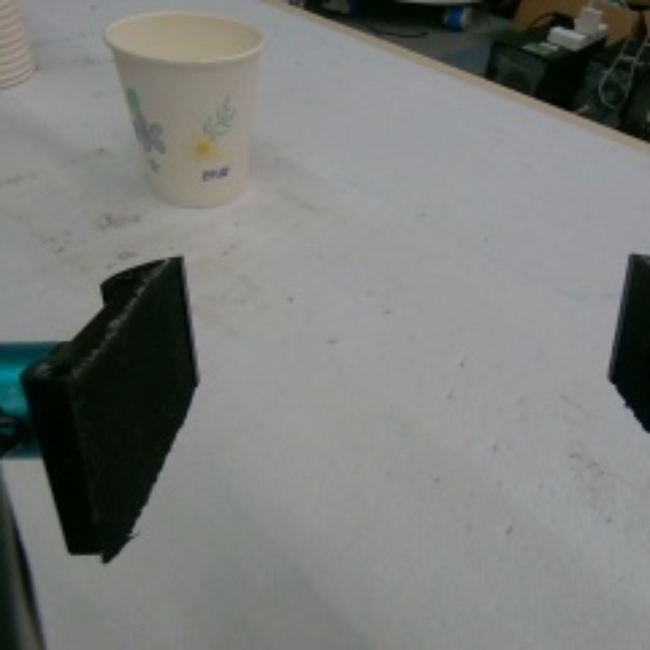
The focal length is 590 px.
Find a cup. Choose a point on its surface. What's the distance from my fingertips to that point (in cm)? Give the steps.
Where the fingertips would meet: pixel (403, 358), depth: about 11.2 cm
Cup: pixel (190, 158), depth: about 29.3 cm
Ahead = object depth - fingertip depth = 29.3 - 11.2 = 18.1 cm
Right of the fingertips: about -9.1 cm
Down from the fingertips: about -8.9 cm
Straight-line distance = sqrt(ahead^2 + right^2 + down^2) = sqrt(18.1^2 + (-9.1)^2 + (-8.9)^2) = 22.1 cm
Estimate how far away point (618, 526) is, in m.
0.202
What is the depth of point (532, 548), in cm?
19.3
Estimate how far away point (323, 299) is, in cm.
27.2
